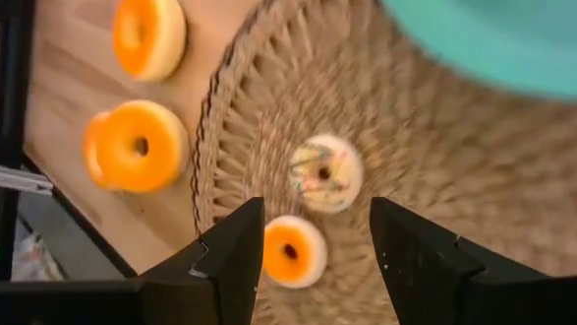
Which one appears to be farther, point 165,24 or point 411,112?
point 165,24

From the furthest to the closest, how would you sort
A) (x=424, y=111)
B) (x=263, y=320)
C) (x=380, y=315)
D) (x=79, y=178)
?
(x=79, y=178)
(x=263, y=320)
(x=380, y=315)
(x=424, y=111)

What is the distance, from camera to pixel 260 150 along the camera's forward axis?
0.242m

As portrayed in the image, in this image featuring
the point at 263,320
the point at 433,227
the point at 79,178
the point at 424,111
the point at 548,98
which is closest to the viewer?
the point at 433,227

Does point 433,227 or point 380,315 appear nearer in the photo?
point 433,227

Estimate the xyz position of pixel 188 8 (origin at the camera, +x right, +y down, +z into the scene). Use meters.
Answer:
(-0.088, -0.135, 0.280)

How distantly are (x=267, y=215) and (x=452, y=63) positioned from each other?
0.525 ft

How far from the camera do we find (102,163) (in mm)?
287

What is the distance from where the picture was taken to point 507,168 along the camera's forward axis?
15.9cm

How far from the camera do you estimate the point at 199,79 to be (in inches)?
11.03

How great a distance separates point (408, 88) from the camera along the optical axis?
18.2 cm

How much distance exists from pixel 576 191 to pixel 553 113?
0.124ft

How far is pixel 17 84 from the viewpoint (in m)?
0.464

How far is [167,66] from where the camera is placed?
0.901 feet

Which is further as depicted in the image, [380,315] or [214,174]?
[214,174]

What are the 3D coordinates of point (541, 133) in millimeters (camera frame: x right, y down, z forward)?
(122, -14, 151)

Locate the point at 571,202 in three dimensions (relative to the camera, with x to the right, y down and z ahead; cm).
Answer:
(13.3, 1.9, 14.7)

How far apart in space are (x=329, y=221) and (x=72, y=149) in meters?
0.373

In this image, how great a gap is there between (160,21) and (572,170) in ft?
0.955

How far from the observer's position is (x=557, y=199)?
0.149 metres

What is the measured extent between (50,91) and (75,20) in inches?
4.36

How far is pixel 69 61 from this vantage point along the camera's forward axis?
39.9 cm

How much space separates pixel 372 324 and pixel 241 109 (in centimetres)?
17.8
